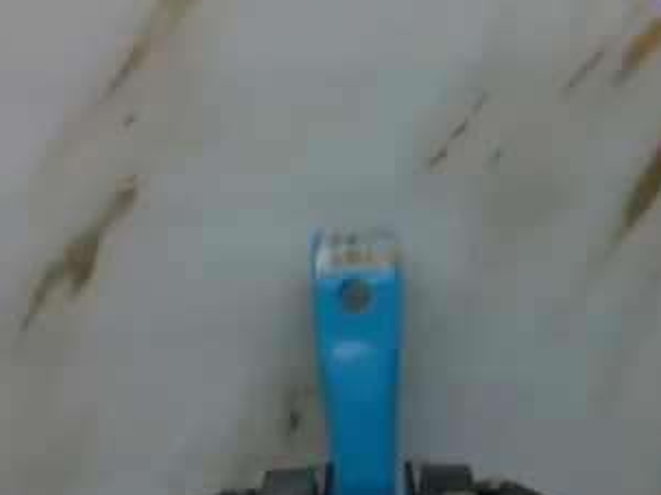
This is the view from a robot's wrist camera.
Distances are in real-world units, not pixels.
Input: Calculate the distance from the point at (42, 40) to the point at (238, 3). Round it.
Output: 6 cm
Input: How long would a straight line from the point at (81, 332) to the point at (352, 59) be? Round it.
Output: 12 cm
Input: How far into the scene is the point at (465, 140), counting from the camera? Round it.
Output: 30 cm
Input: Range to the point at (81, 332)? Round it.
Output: 30 cm
